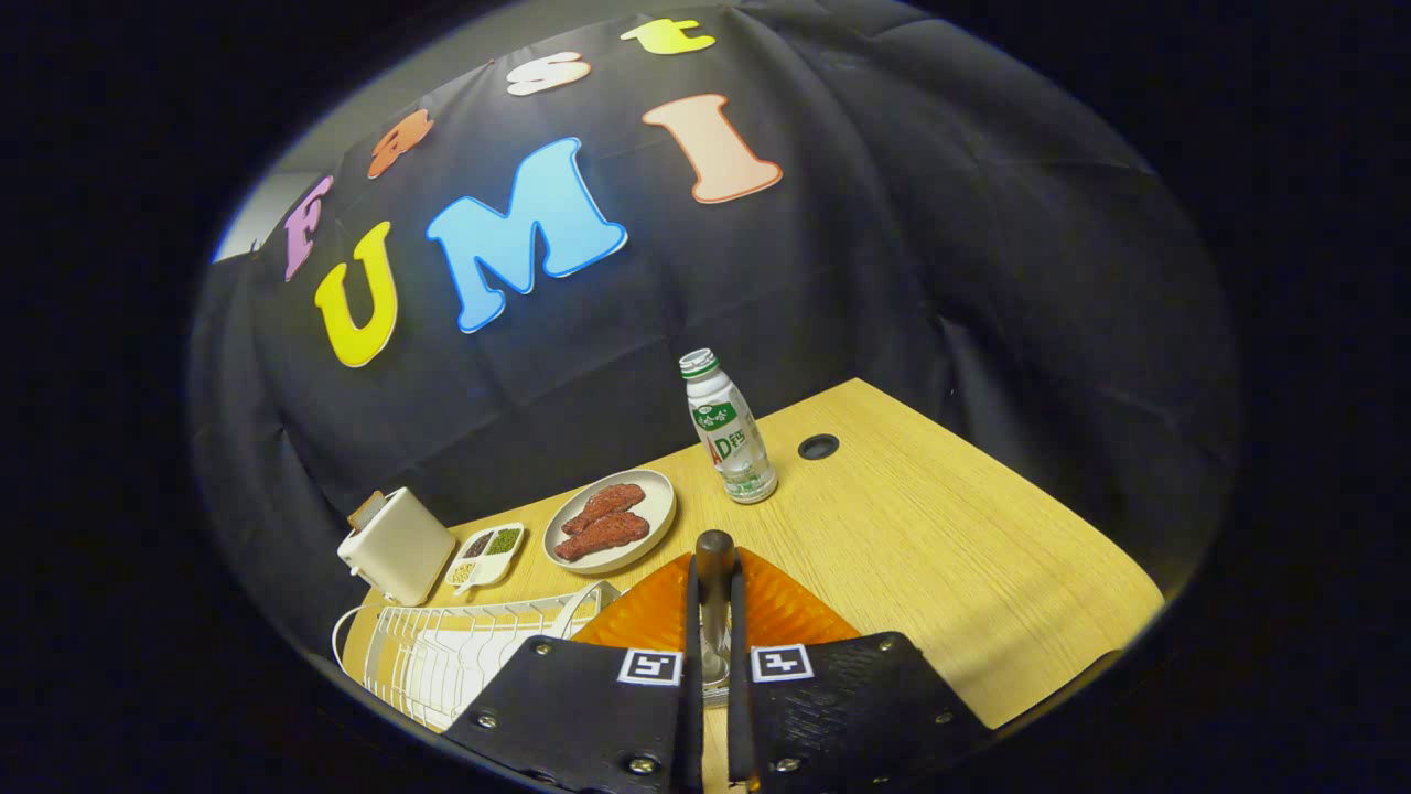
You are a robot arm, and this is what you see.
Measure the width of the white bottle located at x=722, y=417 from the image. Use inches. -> 2 in
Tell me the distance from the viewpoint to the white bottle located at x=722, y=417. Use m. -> 0.34 m
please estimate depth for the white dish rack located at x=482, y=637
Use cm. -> 27 cm
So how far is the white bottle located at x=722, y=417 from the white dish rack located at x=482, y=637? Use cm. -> 42 cm
